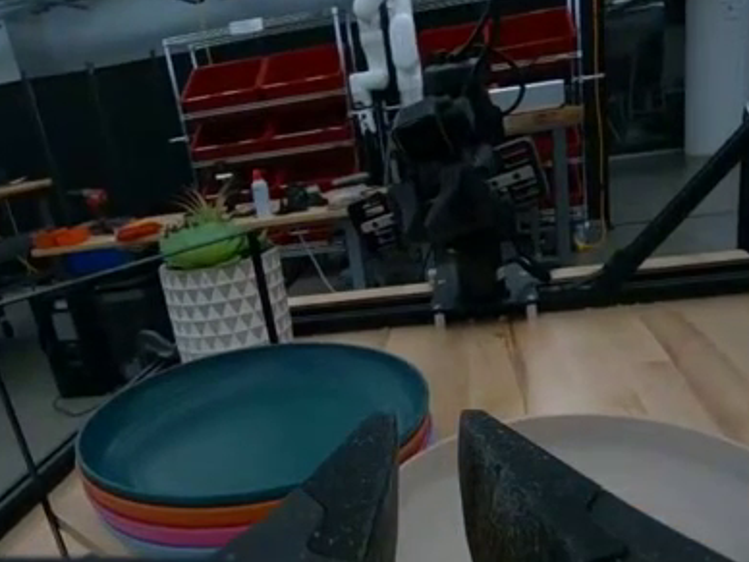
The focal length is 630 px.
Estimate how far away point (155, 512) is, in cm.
29.2
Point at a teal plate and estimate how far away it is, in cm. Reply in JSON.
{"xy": [219, 433], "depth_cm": 40.3}
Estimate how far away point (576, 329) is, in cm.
69.2
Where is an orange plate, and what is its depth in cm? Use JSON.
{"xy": [211, 516], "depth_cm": 28.5}
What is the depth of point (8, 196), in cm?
390.0
